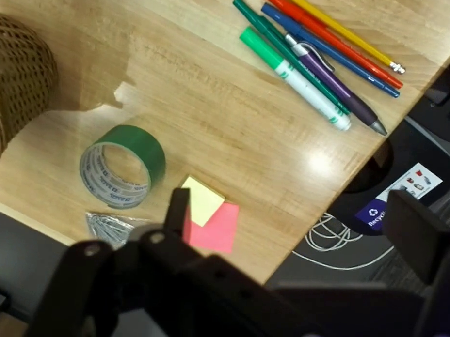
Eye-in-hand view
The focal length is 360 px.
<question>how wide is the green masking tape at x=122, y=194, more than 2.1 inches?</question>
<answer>yes</answer>
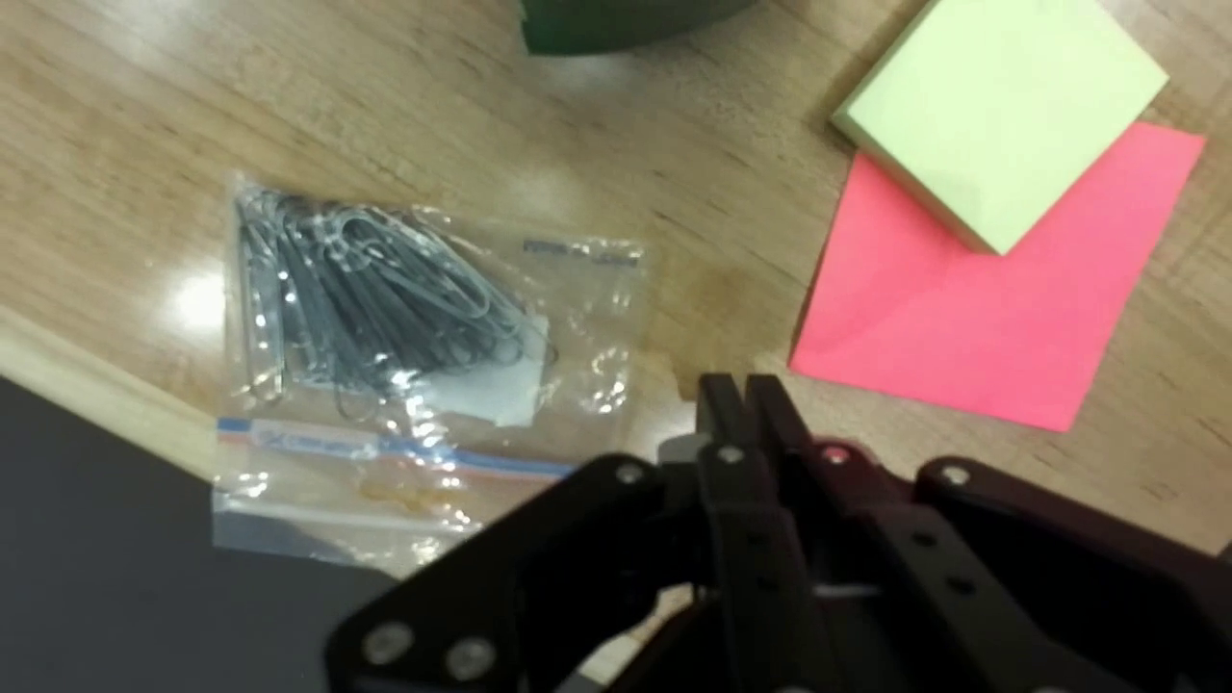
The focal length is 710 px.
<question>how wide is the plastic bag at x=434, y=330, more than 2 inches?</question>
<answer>yes</answer>
